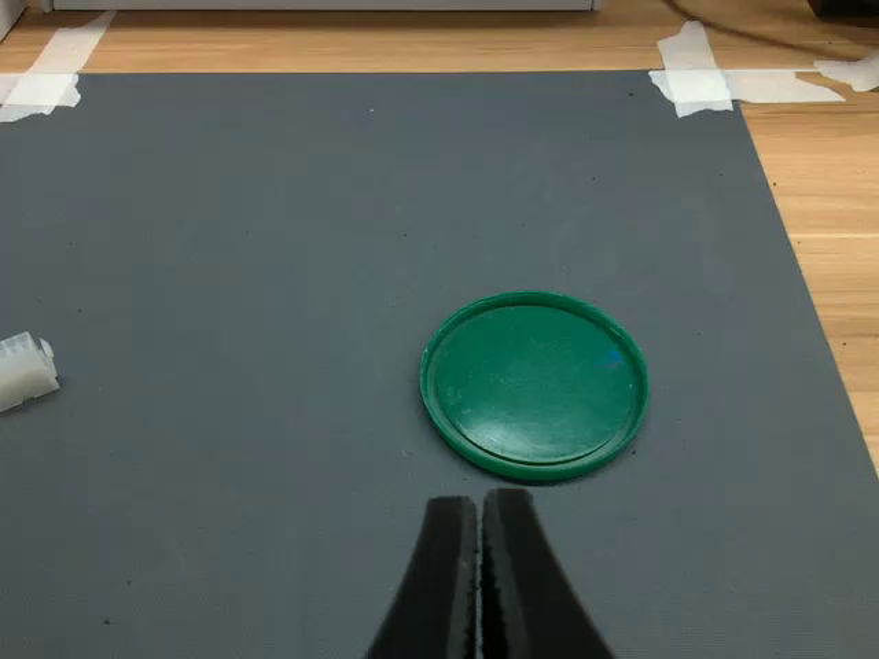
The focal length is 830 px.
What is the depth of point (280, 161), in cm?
42.0
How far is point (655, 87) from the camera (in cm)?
44.4
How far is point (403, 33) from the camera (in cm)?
49.3
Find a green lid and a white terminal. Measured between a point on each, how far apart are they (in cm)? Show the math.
Green lid: at (536, 390), depth: about 31.2 cm
White terminal: at (29, 376), depth: about 31.8 cm
Offset in the image plane: about 19.1 cm
Depth offset = 31.8 - 31.2 = 0.6 cm
Straight-line distance = sqrt(offset in the image plane^2 + depth offset^2) = sqrt(19.1^2 + 0.6^2) = 19.1 cm
